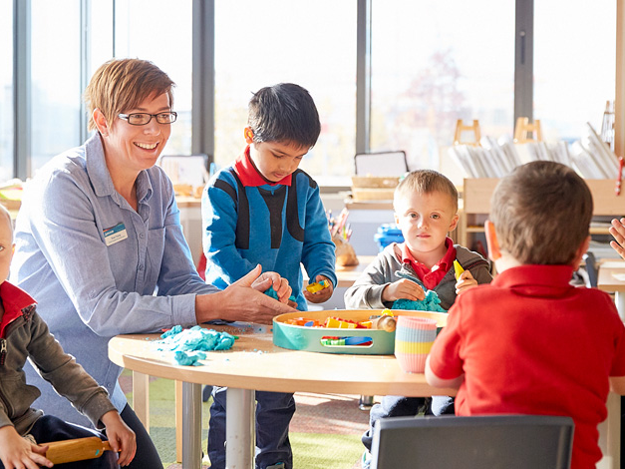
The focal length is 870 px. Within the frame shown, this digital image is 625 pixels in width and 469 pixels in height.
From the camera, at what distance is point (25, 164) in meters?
5.06

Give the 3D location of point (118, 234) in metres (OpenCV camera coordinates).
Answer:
(-0.44, 0.00, 2.01)

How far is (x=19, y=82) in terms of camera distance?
4976 millimetres

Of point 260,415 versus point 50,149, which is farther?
point 50,149

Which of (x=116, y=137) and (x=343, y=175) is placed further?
(x=343, y=175)

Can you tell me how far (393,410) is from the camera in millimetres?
1985

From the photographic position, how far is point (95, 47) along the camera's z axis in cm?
598

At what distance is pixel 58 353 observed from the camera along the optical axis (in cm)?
174

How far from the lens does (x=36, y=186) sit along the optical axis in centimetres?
197

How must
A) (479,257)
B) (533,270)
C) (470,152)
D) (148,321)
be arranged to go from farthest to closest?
(470,152) > (479,257) > (148,321) > (533,270)

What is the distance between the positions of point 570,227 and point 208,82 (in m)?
5.22

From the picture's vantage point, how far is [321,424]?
3.45 meters

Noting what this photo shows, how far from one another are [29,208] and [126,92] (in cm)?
34

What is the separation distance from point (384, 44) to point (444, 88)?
1.70 feet

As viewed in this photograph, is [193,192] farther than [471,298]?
Yes

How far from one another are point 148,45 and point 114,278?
4653mm

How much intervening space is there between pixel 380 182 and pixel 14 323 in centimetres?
363

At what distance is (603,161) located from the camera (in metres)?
5.04

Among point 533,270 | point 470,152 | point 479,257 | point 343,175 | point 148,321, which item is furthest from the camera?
point 343,175

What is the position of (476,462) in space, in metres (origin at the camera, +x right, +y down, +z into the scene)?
(0.22, 0.31, 1.18)

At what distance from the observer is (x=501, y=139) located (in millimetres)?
5264

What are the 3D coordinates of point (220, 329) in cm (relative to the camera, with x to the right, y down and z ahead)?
(-19, 20, 184)

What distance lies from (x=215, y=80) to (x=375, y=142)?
1.23 metres
